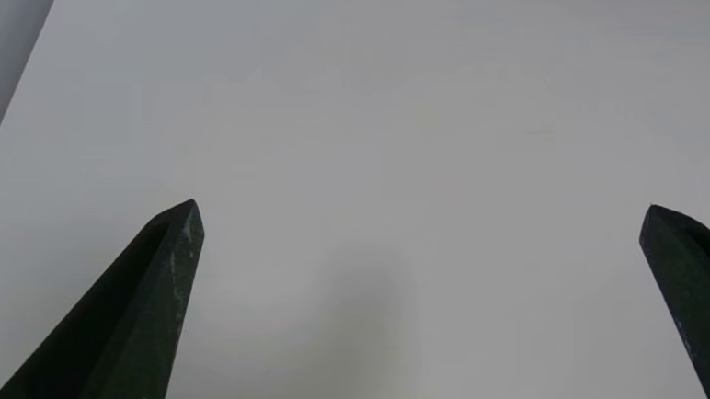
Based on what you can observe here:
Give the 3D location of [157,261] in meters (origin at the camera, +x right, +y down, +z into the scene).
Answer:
(-0.033, 0.011, 0.100)

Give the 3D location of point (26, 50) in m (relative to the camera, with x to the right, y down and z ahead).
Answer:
(-0.190, -0.086, 0.356)

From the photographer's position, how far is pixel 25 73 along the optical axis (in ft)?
1.091

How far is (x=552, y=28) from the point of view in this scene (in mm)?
322

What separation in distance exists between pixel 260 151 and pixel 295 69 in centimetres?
5.3

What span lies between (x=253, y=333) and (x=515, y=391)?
11.2 centimetres

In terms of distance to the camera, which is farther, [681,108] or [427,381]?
[681,108]

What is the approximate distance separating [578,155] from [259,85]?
6.50 inches

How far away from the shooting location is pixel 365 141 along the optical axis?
0.295 metres

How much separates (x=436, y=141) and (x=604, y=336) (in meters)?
0.119

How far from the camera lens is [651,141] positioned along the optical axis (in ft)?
0.930

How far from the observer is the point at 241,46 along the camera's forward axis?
0.330 meters

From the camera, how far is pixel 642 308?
0.244 meters

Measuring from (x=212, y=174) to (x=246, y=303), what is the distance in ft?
0.230

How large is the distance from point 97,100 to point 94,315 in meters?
0.260

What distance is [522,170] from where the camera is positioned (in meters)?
0.281

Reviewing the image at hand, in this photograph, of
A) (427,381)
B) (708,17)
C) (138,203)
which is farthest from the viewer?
(708,17)

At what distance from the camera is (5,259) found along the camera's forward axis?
27.8 cm

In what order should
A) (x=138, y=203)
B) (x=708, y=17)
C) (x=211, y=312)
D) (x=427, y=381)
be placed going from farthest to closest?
(x=708, y=17) > (x=138, y=203) > (x=211, y=312) > (x=427, y=381)

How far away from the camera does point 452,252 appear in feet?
0.862

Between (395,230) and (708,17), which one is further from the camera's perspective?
(708,17)

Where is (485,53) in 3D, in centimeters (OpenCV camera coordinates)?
(6.9, -7.7, 31.7)

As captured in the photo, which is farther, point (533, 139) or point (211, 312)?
point (533, 139)
